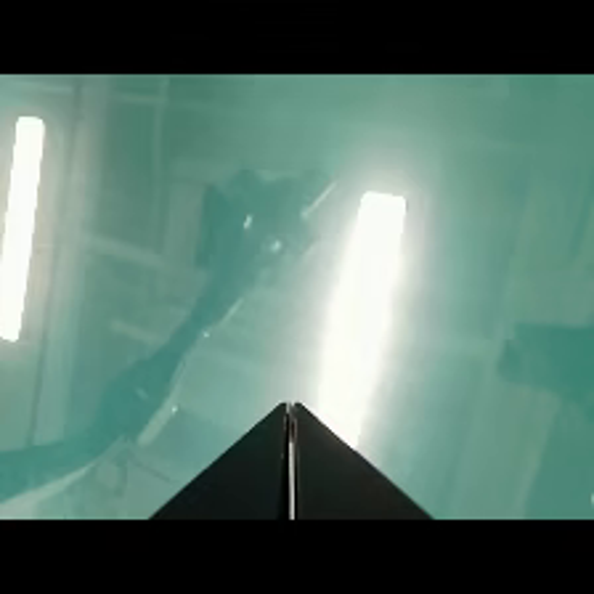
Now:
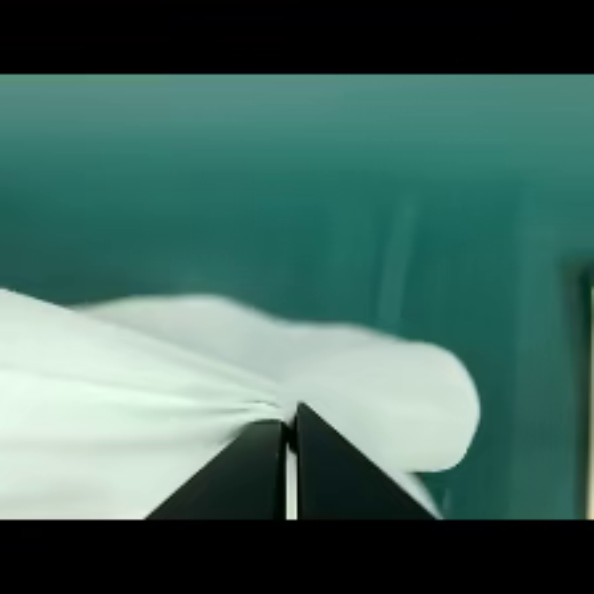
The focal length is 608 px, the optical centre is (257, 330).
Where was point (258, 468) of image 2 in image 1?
on the gripper
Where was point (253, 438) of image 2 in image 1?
on the gripper
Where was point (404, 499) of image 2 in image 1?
on the gripper
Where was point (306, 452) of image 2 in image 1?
on the gripper
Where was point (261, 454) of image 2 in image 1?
on the gripper
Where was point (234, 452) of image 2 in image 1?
on the gripper
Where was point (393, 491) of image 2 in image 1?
on the gripper
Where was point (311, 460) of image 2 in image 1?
on the gripper
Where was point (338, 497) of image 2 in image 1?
on the gripper
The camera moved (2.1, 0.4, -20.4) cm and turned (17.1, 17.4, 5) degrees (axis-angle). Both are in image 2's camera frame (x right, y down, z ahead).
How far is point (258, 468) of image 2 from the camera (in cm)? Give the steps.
Same point in image 1: it moves with the camera, so can't triangulate
Depth ≈ 12.3 cm
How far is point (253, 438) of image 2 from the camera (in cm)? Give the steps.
Same point in image 1: it moves with the camera, so can't triangulate
Depth ≈ 14.0 cm
